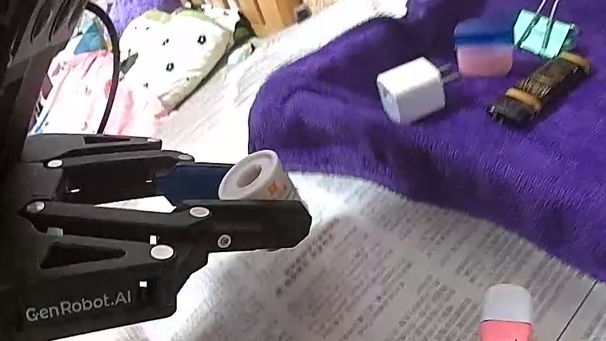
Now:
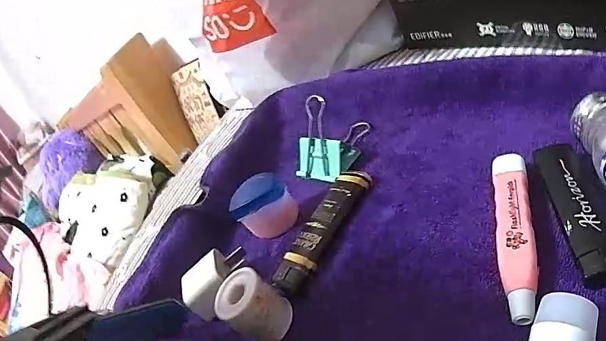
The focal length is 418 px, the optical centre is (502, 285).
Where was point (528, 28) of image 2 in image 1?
out of view
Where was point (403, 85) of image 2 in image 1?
out of view
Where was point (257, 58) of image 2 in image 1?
out of view
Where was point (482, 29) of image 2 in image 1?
out of view
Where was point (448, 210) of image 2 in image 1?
out of view
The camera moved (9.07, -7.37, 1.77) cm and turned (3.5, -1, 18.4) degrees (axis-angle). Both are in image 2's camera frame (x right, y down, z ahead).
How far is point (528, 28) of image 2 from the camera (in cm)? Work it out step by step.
Same point in image 1: out of view, so can't triangulate
Depth by eye ≈ 26.7 cm
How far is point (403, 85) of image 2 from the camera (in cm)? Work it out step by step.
Same point in image 1: out of view, so can't triangulate
Depth by eye ≈ 24.0 cm
